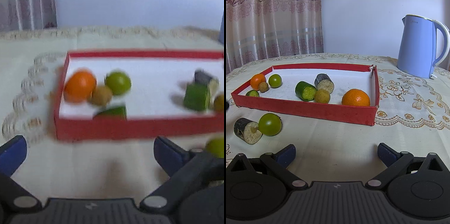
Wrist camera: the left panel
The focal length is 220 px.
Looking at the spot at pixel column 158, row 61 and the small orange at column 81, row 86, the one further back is the spot at pixel column 158, row 61.
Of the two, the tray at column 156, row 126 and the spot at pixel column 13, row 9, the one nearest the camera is the tray at column 156, row 126.
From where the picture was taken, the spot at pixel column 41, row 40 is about 53cm away.
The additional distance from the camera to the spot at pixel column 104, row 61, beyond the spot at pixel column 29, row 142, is 15cm.
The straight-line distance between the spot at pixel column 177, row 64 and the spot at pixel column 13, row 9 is 99cm.
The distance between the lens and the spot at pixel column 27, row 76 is 36cm.
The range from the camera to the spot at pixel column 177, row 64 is 39cm.
